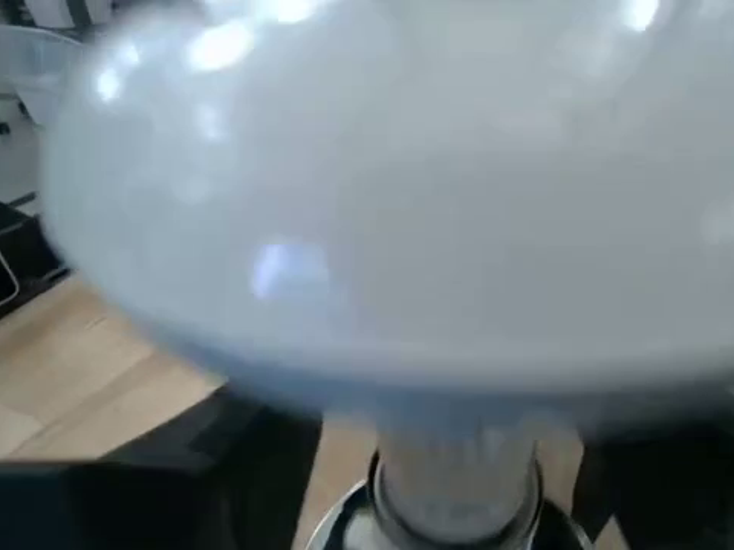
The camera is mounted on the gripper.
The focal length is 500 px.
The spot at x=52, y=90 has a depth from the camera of 267.7 centimeters.
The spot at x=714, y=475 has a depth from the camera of 5.9 centimeters.
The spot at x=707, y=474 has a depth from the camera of 6.0 centimeters.
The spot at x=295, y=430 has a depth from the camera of 8.3 centimeters.
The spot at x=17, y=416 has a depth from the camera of 24.1 centimeters.
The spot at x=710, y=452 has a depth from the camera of 6.0 centimeters.
